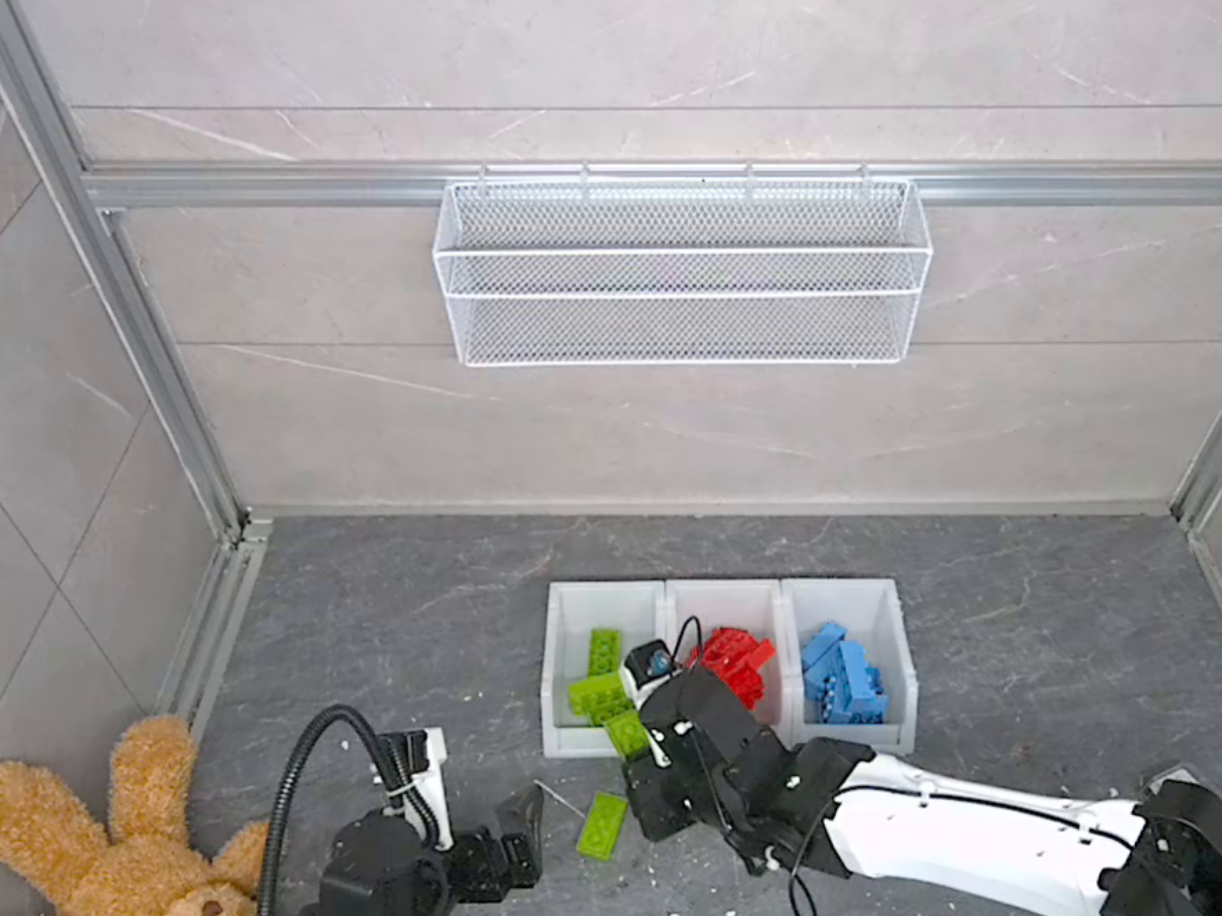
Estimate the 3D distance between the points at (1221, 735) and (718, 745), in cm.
65.4
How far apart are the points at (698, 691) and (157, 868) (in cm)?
51.5
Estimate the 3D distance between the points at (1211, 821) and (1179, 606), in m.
0.733
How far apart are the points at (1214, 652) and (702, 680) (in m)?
0.715
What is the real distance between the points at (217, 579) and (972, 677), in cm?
89.8
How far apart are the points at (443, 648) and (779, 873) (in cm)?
43.7
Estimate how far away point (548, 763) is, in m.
1.007
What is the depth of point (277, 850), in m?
0.604
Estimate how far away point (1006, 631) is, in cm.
112.5
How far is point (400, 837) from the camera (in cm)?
66.0
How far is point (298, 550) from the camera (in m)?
1.197
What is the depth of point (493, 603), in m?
1.151
